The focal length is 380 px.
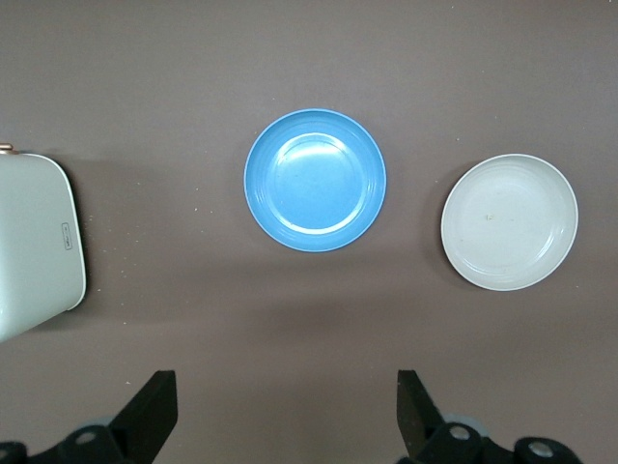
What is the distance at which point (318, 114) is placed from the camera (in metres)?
0.518

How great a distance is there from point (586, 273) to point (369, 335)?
34.7cm

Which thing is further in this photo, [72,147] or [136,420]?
[72,147]

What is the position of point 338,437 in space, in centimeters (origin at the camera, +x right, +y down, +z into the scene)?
(4.3, 33.2, 61.5)

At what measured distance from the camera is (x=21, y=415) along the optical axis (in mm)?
606

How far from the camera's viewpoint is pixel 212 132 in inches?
21.19

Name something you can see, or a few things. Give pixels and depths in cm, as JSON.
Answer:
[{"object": "toaster", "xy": [34, 243], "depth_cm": 45.5}, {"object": "blue plate", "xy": [316, 180], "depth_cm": 54.2}, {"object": "beige plate", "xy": [509, 220], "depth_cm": 55.2}]

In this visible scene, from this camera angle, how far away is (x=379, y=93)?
0.532m

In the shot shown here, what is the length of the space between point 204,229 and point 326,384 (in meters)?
0.312

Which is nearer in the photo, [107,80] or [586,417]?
[107,80]

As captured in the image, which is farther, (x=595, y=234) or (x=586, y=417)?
(x=586, y=417)

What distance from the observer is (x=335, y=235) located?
0.550m

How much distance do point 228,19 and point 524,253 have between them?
0.546m

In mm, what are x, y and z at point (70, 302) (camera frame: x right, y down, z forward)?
(-346, 94, 532)

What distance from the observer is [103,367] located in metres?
0.594

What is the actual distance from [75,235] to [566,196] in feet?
2.334

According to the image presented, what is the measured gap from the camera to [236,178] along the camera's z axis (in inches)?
21.60

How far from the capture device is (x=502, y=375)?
59.8cm
